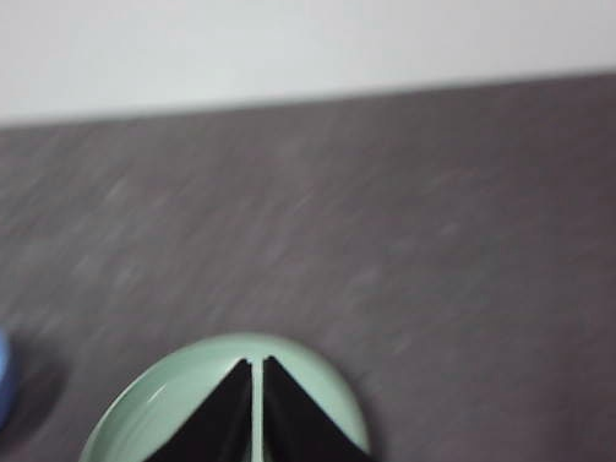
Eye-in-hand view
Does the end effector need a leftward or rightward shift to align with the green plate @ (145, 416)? Left
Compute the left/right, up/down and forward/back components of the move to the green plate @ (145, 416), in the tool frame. 86mm to the left / 209mm down / 249mm forward
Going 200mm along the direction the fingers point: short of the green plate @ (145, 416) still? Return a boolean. True
